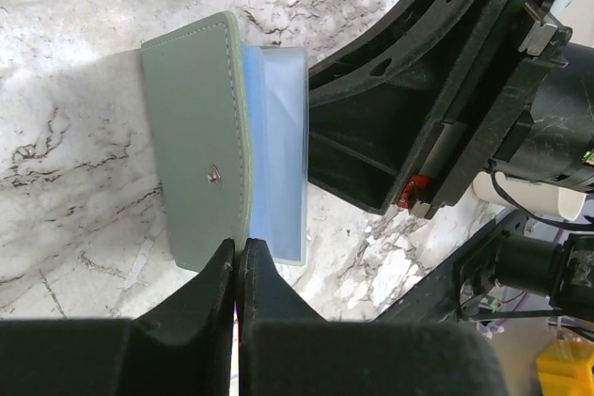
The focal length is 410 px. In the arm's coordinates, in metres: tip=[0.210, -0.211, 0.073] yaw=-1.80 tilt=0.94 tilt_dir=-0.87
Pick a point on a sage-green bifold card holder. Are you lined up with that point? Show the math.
Sage-green bifold card holder: at (206, 104)
Spot straight below the gripper: (175, 223)
Error right in the image ≈ -0.004 m
Error up in the image ≈ 0.051 m
Image right, in the arm's axes = (cos(yaw), sin(yaw)) = (cos(-1.80), sin(-1.80)) = (-0.227, -0.974)
Image up, in the arm's axes = (-sin(yaw), cos(yaw)) = (0.974, -0.227)
Move = error right × image right + error up × image up = -0.004 × (-0.227, -0.974) + 0.051 × (0.974, -0.227) = (0.051, -0.008) m
Goal = tip + move = (0.210, -0.211) + (0.051, -0.008) = (0.261, -0.219) m
Length of the move = √(0.051² + (-0.008)²) = 0.052 m
Lined up (within 0.02 m)? 0.052 ≥ 0.02, so no
